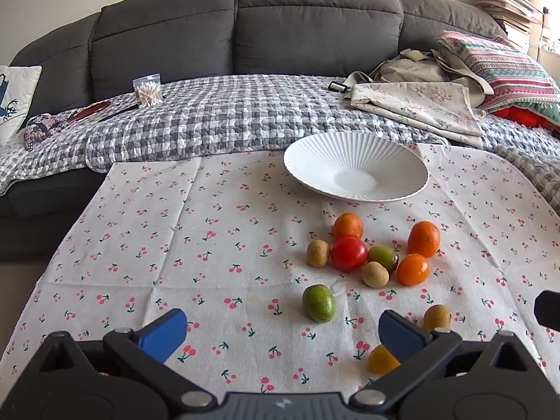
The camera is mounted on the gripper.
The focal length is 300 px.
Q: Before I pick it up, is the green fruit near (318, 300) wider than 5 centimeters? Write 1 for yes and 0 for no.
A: 0
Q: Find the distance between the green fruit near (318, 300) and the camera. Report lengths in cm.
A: Around 25.4 centimeters.
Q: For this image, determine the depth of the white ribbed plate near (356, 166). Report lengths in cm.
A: 46.4 centimeters, roughly.
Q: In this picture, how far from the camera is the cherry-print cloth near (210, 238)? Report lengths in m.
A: 0.357 meters or so.
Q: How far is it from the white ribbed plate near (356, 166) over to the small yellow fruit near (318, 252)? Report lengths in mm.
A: About 226 millimeters, straight-line.
